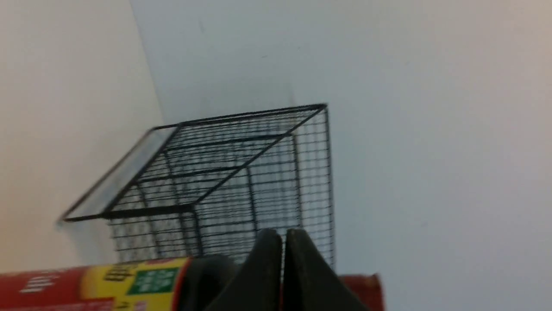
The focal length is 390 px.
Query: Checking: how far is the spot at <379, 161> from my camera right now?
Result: Roughly 62.5 centimeters.
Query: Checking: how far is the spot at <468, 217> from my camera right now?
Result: Roughly 66.5 centimeters.
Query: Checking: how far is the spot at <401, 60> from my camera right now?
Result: Roughly 55.4 centimeters.
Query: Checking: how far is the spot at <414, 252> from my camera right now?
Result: Roughly 70.2 centimeters.
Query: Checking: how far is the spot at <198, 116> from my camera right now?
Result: Roughly 60.6 centimeters.
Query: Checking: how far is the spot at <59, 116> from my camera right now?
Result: Roughly 33.4 centimeters.
